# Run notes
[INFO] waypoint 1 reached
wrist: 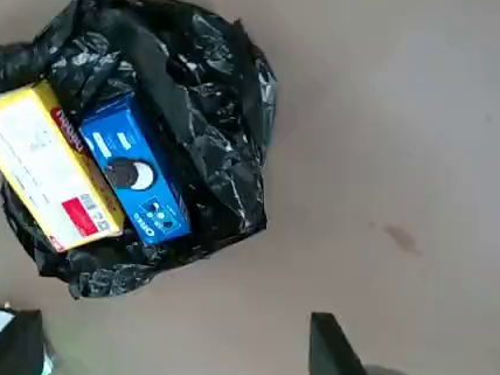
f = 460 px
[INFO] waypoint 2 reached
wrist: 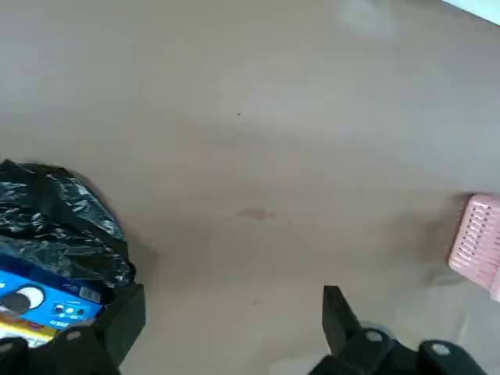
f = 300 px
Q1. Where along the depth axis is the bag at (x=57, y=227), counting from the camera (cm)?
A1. 39.4

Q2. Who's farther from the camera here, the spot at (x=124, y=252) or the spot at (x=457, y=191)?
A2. spot at (x=457, y=191)

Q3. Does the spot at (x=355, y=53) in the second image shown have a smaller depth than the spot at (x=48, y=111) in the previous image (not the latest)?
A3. No

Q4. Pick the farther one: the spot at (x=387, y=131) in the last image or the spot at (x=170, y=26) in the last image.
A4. spot at (x=387, y=131) in the last image

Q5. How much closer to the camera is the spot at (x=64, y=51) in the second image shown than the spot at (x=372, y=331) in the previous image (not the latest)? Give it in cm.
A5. 33.7

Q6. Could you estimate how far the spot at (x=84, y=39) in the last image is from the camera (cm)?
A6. 42.2

